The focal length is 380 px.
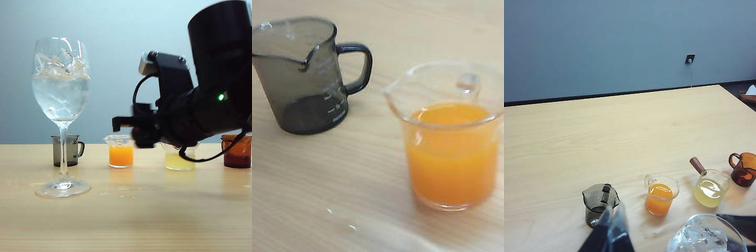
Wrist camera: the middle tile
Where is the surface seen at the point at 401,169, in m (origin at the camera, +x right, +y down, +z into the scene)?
(0.014, 0.026, 0.231)

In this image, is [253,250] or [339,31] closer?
[253,250]

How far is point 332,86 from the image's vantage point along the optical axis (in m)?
0.259

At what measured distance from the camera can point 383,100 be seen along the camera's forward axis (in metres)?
0.293

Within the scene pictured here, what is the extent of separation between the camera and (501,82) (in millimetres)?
292

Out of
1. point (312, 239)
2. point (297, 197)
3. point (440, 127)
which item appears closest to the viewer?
point (440, 127)

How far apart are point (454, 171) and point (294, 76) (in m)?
0.115

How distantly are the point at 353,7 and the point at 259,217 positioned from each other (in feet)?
0.978

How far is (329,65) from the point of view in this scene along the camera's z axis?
0.820ft

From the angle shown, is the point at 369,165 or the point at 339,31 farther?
the point at 339,31

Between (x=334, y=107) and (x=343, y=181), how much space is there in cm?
5.9

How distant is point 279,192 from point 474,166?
0.115m

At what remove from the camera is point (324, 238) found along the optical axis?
200 millimetres

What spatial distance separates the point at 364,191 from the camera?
0.728ft

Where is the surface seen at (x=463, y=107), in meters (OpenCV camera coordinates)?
(0.046, -0.010, 0.205)

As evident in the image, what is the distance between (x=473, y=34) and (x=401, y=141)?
0.168 m

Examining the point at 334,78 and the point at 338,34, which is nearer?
the point at 334,78

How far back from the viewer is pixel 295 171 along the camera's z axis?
0.244 m

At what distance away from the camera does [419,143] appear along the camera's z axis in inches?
7.00

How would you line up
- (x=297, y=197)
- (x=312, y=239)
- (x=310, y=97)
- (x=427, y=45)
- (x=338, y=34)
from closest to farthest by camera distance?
(x=312, y=239)
(x=297, y=197)
(x=310, y=97)
(x=427, y=45)
(x=338, y=34)

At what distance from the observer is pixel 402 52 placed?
0.350 m

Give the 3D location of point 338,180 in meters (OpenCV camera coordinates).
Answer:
(-0.023, 0.032, 0.231)

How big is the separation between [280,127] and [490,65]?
0.565ft
